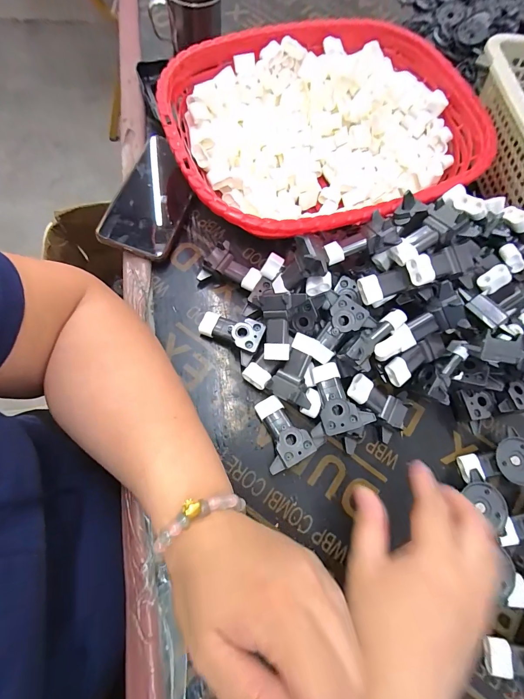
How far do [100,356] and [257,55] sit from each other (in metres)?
0.385

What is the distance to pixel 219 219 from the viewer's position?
15.72 inches

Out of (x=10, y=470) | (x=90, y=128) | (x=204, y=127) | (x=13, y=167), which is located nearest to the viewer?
(x=10, y=470)

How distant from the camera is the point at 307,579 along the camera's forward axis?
169 mm

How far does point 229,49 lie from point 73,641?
0.586m

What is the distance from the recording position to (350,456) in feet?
1.086

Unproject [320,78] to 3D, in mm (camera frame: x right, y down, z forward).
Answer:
(72, -331, 408)

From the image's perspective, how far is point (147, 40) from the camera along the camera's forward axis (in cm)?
48.6

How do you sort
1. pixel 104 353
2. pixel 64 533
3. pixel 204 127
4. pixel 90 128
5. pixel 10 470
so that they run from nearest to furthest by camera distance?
1. pixel 10 470
2. pixel 104 353
3. pixel 64 533
4. pixel 204 127
5. pixel 90 128

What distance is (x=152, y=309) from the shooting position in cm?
36.0

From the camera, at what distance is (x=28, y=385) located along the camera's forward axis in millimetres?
276

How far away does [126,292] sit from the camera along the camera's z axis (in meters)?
0.355

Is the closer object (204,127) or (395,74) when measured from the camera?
(204,127)

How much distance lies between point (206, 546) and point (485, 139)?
18.83 inches

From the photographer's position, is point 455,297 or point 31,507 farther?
point 455,297

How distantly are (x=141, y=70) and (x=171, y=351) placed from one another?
371mm

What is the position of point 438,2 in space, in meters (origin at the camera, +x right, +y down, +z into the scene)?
(0.305, -0.599, 0.575)

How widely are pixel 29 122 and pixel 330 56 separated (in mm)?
1405

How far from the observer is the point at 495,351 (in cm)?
28.5

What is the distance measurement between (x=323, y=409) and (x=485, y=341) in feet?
0.491

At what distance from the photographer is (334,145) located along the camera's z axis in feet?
1.379

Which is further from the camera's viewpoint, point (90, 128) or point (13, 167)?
point (90, 128)

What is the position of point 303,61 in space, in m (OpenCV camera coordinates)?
(0.050, -0.345, 0.400)
